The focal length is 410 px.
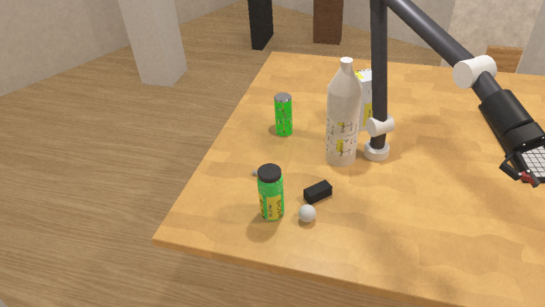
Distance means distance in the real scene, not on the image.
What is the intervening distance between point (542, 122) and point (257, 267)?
1000 mm

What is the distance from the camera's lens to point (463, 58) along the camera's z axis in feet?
2.520

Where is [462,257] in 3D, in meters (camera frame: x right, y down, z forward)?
(0.423, 0.229, 0.895)

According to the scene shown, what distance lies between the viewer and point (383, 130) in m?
1.084

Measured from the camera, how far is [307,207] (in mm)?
975

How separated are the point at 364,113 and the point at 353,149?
161 mm

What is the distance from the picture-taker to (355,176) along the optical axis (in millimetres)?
1107

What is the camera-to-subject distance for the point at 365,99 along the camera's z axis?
118.3 centimetres

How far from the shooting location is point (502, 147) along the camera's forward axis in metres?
1.157

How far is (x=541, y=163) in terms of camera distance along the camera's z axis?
1.082 m

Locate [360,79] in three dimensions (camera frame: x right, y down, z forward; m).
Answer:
(0.255, -0.214, 1.153)

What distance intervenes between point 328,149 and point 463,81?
0.438 m

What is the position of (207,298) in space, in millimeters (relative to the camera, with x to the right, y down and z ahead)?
(-287, 647, 1845)

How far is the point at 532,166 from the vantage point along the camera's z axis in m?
1.074

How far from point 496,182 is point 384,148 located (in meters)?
0.301

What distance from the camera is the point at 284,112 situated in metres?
1.196

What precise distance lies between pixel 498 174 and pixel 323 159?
1.549ft
